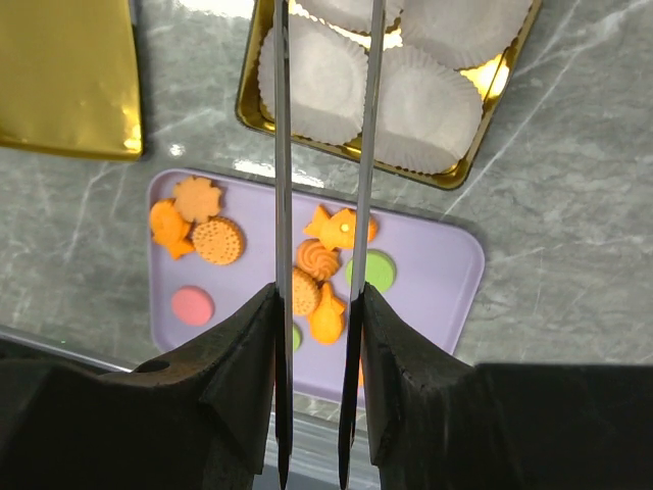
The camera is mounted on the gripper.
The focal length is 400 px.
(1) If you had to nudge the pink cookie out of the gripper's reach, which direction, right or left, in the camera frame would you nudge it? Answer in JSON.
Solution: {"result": "left"}
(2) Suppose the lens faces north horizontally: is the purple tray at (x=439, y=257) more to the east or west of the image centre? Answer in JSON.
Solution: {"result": "east"}
